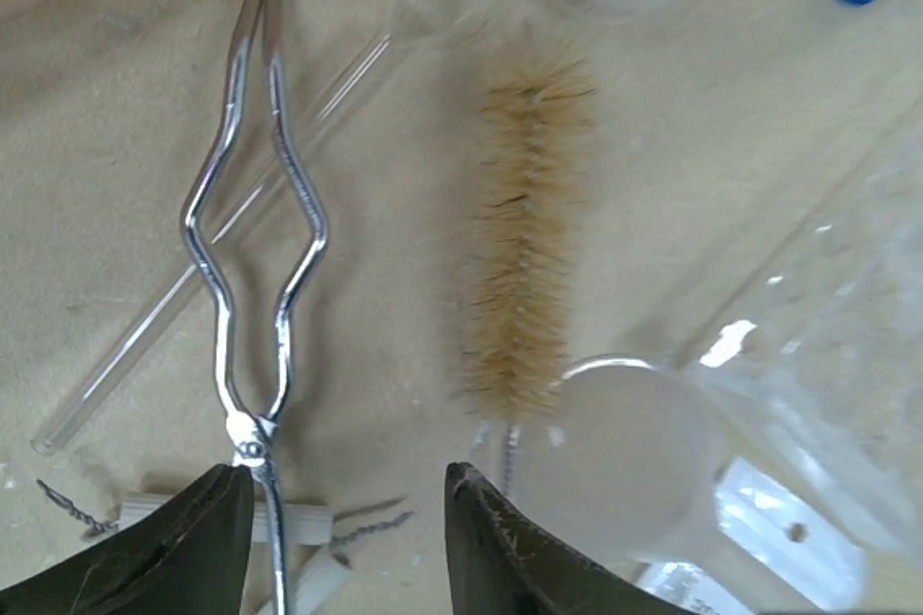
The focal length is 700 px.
- the bristle brush at pixel column 538, row 106 L/R: right
- depth reading for the bristle brush at pixel column 538, row 106 (cm): 17.9
